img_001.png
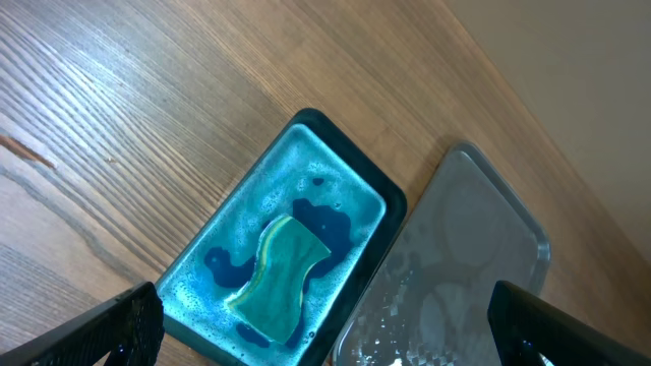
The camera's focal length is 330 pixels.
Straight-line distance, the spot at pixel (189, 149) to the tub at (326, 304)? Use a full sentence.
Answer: A straight line from the spot at pixel (189, 149) to the tub at (326, 304) would be 23.2cm long.
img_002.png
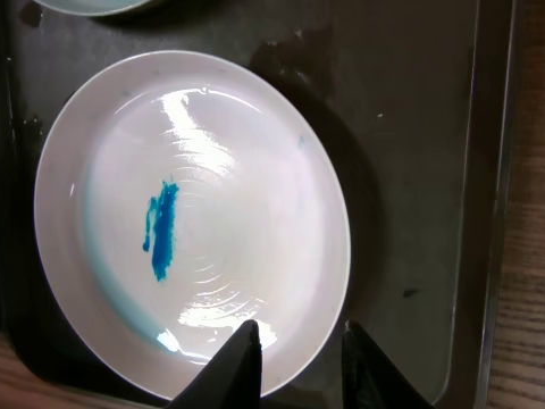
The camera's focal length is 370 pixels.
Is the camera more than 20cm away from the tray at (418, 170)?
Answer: No.
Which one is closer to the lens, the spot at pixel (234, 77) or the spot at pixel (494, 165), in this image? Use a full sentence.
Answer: Between the spot at pixel (234, 77) and the spot at pixel (494, 165), the one that comes first in depth is the spot at pixel (494, 165).
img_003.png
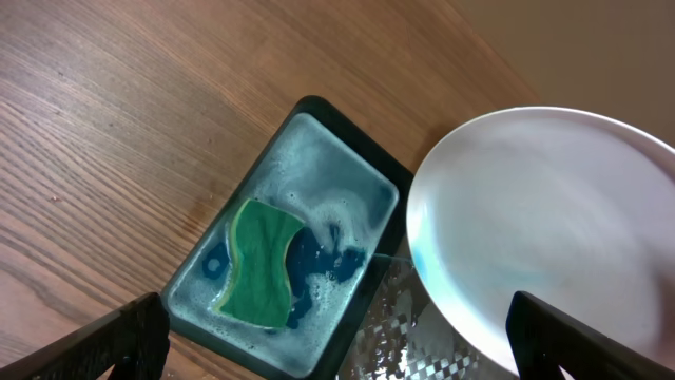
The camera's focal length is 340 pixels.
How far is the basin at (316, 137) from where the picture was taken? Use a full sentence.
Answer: Measured from the camera, the basin at (316, 137) is 40.7cm away.
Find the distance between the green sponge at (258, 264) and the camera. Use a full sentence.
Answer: The range from the camera to the green sponge at (258, 264) is 35.2cm.
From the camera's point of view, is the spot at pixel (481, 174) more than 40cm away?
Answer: No.
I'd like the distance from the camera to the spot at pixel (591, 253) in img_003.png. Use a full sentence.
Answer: The camera sees the spot at pixel (591, 253) in img_003.png at a depth of 20.1cm.
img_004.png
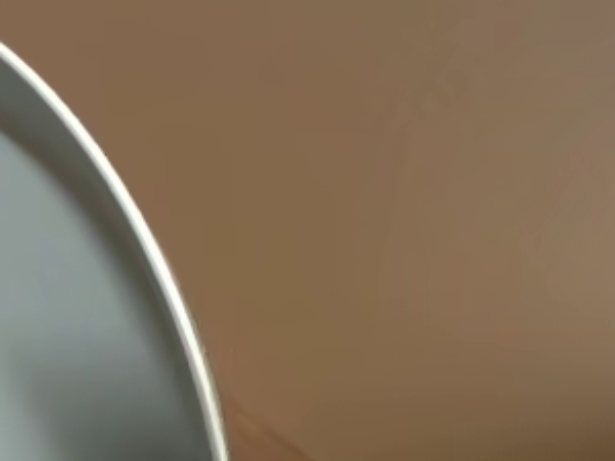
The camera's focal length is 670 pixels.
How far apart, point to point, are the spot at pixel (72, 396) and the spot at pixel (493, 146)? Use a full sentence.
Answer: The spot at pixel (72, 396) and the spot at pixel (493, 146) sit about 47.5cm from each other.
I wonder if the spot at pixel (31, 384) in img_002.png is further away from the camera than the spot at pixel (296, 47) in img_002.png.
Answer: Yes.
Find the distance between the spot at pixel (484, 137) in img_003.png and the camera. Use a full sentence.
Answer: The picture puts the spot at pixel (484, 137) in img_003.png at a depth of 21.0cm.
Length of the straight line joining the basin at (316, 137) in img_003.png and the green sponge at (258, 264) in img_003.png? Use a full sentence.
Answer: The distance of the basin at (316, 137) in img_003.png from the green sponge at (258, 264) in img_003.png is about 15.9cm.
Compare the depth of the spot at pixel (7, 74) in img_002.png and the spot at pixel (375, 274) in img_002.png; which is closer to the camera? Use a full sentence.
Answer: Of the spot at pixel (7, 74) in img_002.png and the spot at pixel (375, 274) in img_002.png, nearest the camera position is the spot at pixel (375, 274) in img_002.png.
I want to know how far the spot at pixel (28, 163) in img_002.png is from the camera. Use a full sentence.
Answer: The estimated depth of the spot at pixel (28, 163) in img_002.png from the camera is 24.8cm.
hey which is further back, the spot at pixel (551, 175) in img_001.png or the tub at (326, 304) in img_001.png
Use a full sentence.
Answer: Given the spot at pixel (551, 175) in img_001.png and the tub at (326, 304) in img_001.png, the farther one from the lens is the spot at pixel (551, 175) in img_001.png.
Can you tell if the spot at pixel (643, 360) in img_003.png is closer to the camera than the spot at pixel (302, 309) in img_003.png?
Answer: Yes.
